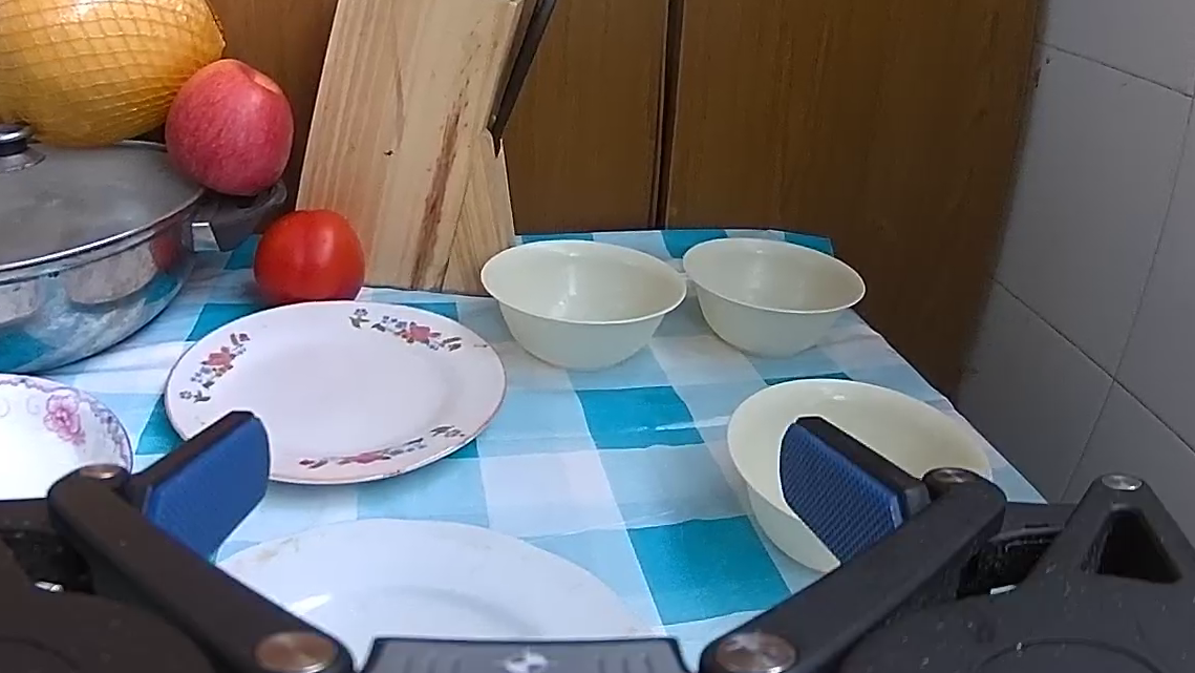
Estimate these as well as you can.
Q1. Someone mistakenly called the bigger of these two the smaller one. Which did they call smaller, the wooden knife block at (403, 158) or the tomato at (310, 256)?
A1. the wooden knife block

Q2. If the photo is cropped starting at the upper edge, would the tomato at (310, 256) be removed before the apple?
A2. no

